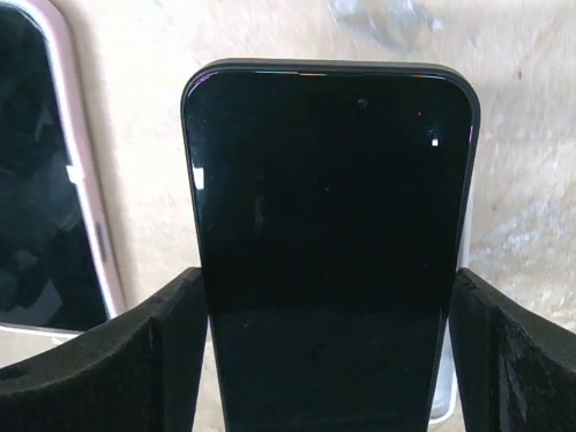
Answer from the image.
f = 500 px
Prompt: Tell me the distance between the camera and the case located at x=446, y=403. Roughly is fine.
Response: 10 in.

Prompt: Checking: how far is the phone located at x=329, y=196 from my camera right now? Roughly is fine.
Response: 5 in.

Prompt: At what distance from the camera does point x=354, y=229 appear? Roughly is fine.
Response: 5 in.

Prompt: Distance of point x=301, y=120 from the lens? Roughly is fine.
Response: 5 in.

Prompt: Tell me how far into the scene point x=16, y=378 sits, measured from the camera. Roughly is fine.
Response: 3 in.

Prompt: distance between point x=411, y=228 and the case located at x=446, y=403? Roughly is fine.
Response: 6 in.

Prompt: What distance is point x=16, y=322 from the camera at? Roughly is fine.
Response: 10 in.

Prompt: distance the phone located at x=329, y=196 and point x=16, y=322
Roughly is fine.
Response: 8 in.

